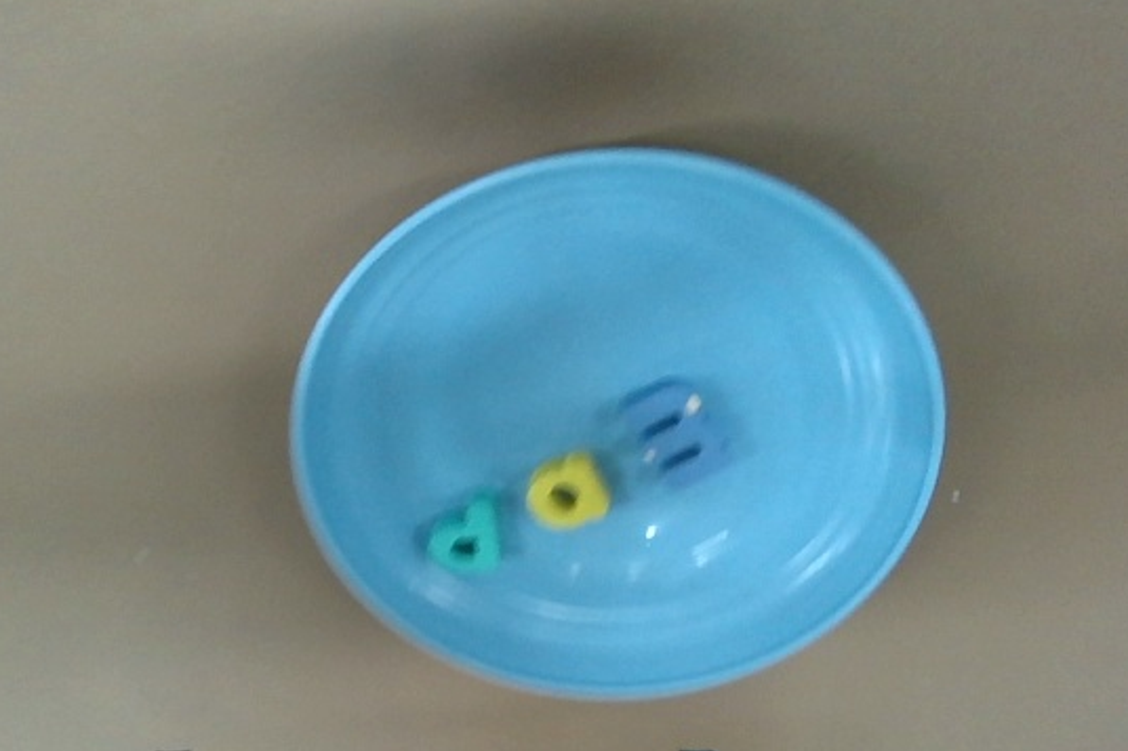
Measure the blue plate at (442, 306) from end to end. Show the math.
True size ≈ 19.2 cm
Opposite edges: (291, 423), (943, 423)
Size in the image = 943 - 291 = 652 px
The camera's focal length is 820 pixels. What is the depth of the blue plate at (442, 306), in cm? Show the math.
Distance = focal length × true size / size in the image = 820 × 19.2 / 652 = 24.1 cm
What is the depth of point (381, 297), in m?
0.242
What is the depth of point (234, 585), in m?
0.323
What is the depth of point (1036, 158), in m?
0.217
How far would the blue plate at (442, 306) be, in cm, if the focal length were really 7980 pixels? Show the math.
Distance = focal length × true size / size in the image = 7980 × 19.2 / 652 = 235.0 cm
